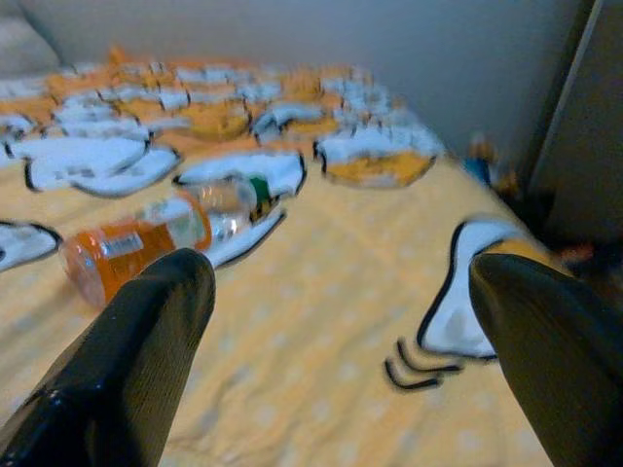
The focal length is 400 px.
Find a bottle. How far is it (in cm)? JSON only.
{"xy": [102, 257], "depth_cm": 25.1}
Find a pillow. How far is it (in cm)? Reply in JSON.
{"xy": [26, 53], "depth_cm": 103.9}
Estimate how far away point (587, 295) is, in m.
0.073
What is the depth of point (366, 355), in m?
0.228
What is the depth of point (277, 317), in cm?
25.1
